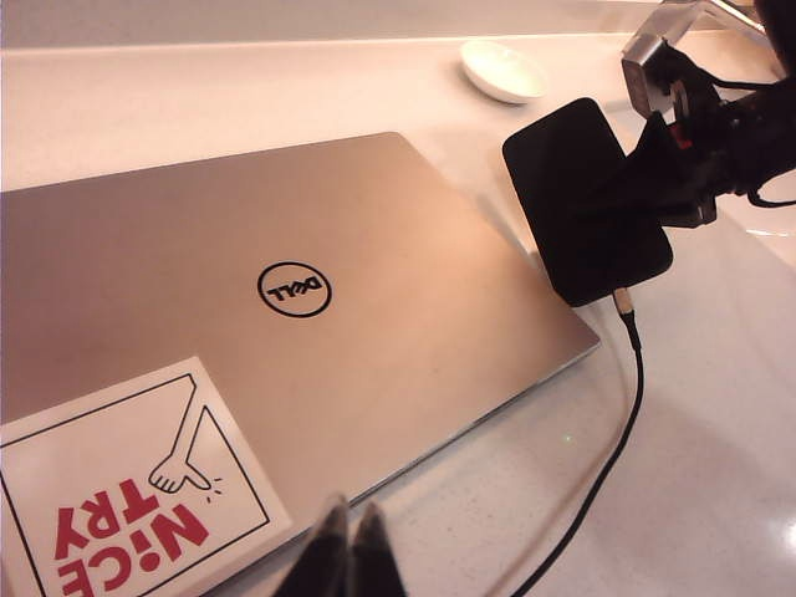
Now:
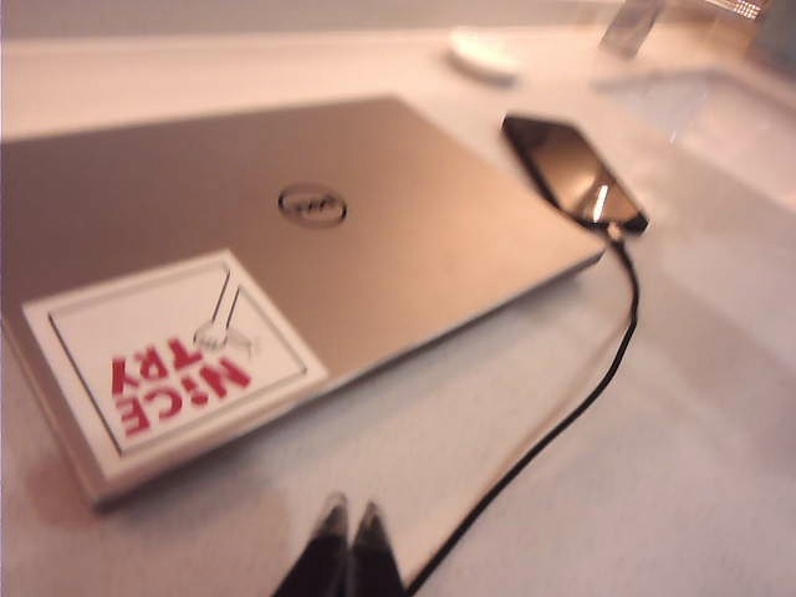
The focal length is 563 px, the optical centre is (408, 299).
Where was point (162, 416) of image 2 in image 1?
[108, 585]
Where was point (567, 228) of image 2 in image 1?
[564, 313]
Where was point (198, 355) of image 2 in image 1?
[152, 502]
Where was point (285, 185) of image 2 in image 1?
[266, 263]
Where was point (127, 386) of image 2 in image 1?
[72, 546]
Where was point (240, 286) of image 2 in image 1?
[205, 406]
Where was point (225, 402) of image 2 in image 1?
[178, 566]
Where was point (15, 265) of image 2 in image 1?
out of view
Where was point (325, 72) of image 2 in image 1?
[324, 90]
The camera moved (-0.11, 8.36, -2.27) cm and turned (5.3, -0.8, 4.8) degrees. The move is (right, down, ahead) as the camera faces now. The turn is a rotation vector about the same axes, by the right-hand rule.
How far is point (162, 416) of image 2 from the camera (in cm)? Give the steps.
Same point in image 1: (108, 585)
Lens distortion: small
With the camera's turn undone = (108, 585) rotated by (-5.3, 0.8, -4.8) degrees = (130, 677)
Parallax in y = 677 - 416 = 261 px
Pixels from centre = 677 - 299 = 378 px
Depth = (focal length · move down - pixels from centre · move ahead) / parallax = (563 · 8.36 - 378 · (-2.27)) / 261 = (4706.68 - (-858.06)) / 261 = 5564.74 / 261 = 21.3 cm
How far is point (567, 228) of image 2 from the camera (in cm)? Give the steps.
Same point in image 1: (564, 313)
Lens distortion: small
With the camera's turn undone = (564, 313) rotated by (-5.3, 0.8, -4.8) degrees = (576, 352)
Parallax in y = 352 - 228 = 124 px
Pixels from centre = 352 - 299 = 53 px
Depth = (focal length · move down - pixels from centre · move ahead) / parallax = (563 · 8.36 - 53 · (-2.27)) / 124 = (4706.68 - (-120.31)) / 124 = 4826.99 / 124 = 38.9 cm
